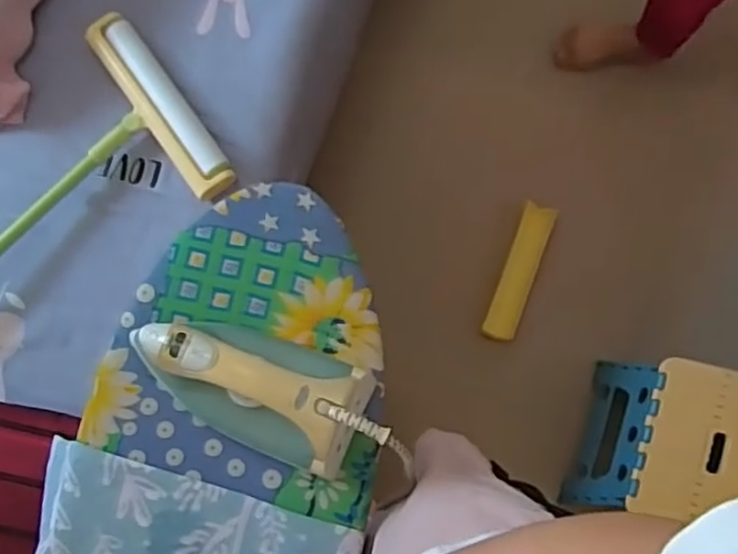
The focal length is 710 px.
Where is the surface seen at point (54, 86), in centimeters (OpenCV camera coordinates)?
(-44.5, -26.3, 98.7)

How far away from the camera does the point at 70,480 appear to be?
0.636 meters

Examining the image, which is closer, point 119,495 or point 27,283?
point 119,495

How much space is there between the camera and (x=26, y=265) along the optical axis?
2.922 feet

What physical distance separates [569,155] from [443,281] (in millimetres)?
328

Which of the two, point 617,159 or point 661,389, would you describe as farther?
point 617,159

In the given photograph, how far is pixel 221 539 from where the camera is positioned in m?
0.643

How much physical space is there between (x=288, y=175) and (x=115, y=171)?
0.258 m

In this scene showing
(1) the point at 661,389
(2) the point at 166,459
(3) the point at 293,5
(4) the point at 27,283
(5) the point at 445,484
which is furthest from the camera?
(1) the point at 661,389

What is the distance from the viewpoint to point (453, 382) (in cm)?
127.4

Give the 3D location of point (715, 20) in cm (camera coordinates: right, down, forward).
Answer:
(57.6, -42.0, 141.4)

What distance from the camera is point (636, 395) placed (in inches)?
48.05

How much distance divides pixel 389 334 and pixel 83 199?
56.5cm

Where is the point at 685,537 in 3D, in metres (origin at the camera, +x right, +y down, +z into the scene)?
(0.113, 0.096, 0.265)

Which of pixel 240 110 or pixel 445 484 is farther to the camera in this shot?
pixel 240 110

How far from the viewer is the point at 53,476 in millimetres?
657

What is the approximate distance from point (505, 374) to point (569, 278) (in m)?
0.212

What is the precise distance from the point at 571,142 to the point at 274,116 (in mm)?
652

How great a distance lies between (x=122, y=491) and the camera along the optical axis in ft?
2.097

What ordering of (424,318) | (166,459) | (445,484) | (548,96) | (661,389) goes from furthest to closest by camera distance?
1. (548,96)
2. (424,318)
3. (661,389)
4. (166,459)
5. (445,484)

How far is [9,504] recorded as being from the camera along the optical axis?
0.982 meters

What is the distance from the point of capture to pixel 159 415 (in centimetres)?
66.5

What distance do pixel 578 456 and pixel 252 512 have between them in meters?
0.806
